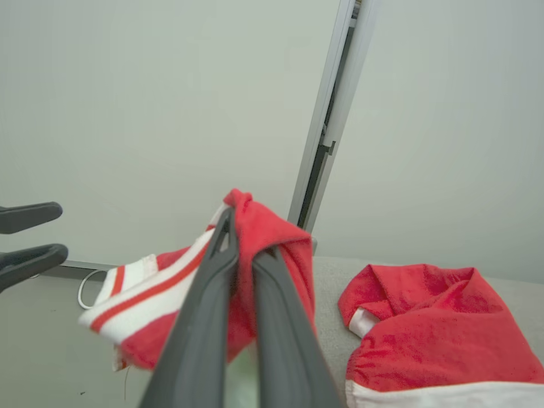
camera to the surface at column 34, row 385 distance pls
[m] About 0.486 meters.
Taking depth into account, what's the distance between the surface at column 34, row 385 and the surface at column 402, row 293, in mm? About 687 millimeters.
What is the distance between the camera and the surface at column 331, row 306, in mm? About 367 millimeters.
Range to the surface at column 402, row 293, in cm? About 31.3 centimeters.
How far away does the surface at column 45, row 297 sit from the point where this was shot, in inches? About 26.3 inches.
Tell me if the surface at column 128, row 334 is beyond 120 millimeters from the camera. No.
